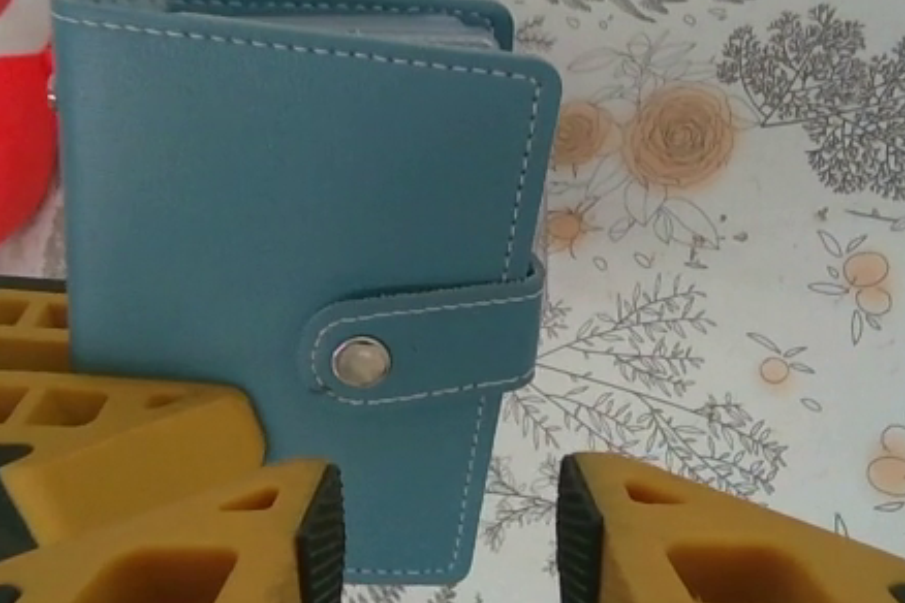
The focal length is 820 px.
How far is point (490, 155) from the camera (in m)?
0.13
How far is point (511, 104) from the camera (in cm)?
12.8
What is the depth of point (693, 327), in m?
0.27
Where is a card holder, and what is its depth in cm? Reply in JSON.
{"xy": [304, 172], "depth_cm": 12.7}
